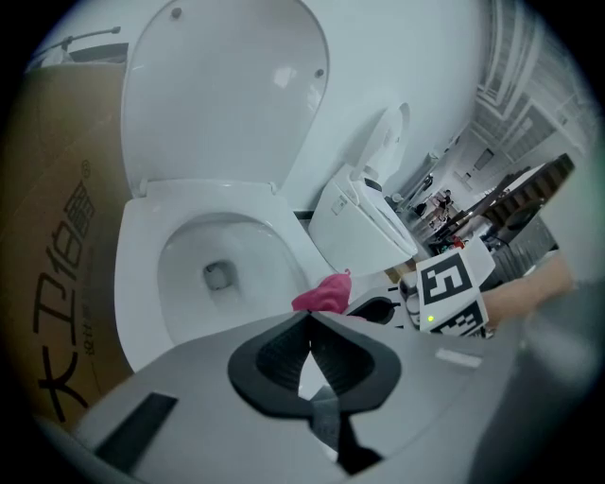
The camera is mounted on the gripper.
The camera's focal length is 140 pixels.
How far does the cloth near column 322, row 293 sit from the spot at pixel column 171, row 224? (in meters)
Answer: Approximately 0.281 m
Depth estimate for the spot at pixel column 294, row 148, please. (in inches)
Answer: Approximately 12.6 in
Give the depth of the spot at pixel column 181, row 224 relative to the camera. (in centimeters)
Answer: Approximately 20.7 cm
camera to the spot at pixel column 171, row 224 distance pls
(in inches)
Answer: Approximately 7.5 in
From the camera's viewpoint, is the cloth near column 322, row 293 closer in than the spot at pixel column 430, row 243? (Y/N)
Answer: Y
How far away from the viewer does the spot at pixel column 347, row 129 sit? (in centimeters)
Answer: Approximately 62.0 cm
